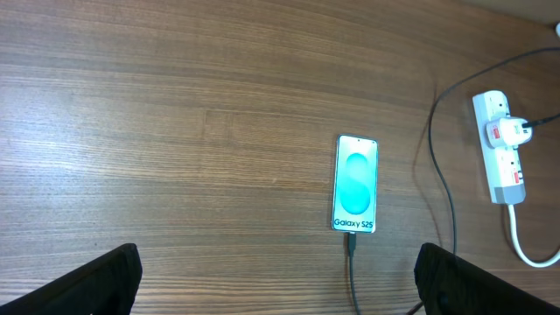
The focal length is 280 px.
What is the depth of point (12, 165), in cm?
33.0
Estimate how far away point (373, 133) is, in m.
0.465
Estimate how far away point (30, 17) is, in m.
0.357
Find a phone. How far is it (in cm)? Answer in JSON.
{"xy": [354, 195], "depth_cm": 43.2}
